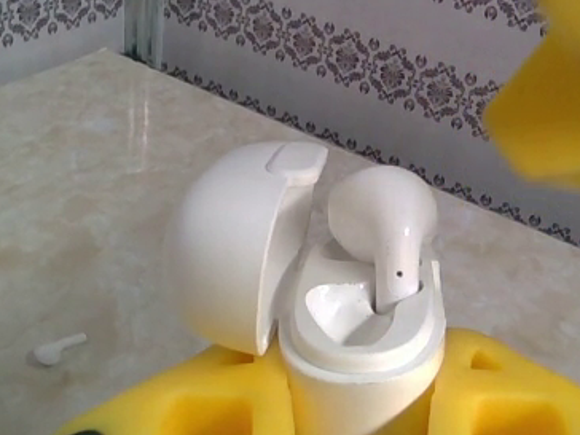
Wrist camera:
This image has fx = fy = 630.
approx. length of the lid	3 cm
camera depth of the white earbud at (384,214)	9 cm
